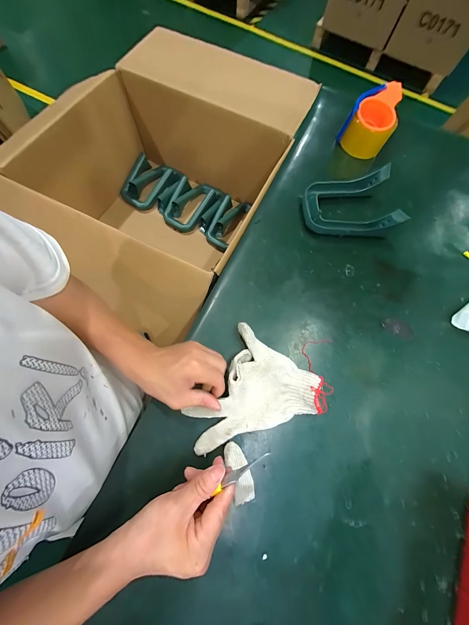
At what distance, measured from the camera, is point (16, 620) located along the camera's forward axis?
20.0cm

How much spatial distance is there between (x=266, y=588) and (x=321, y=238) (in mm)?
517

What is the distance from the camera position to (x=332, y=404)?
350mm

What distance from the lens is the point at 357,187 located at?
459mm

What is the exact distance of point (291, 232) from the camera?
0.447m

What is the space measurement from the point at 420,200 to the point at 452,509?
0.540 metres

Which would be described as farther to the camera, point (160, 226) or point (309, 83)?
point (160, 226)

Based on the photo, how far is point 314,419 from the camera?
34.3 cm

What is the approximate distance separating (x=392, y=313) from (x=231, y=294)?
279 mm

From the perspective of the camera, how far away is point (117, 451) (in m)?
0.329

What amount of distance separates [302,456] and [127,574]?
23.1 centimetres

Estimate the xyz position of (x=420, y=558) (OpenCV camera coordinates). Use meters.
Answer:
(0.237, 0.313, 0.296)

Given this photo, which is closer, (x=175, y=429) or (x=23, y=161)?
(x=175, y=429)

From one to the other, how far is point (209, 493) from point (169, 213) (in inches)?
28.59

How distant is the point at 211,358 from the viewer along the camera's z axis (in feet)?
1.003

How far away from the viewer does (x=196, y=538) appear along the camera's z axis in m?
0.218

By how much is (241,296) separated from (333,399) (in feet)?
0.713

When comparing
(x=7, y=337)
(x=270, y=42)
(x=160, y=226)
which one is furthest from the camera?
(x=270, y=42)

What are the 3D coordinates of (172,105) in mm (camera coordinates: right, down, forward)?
(-144, -485, 545)

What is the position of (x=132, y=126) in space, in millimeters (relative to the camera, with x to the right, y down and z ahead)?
(-283, -518, 648)

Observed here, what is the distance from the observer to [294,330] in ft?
1.263

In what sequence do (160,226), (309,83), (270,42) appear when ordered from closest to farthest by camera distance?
(309,83), (160,226), (270,42)

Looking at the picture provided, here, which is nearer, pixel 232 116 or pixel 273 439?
pixel 273 439
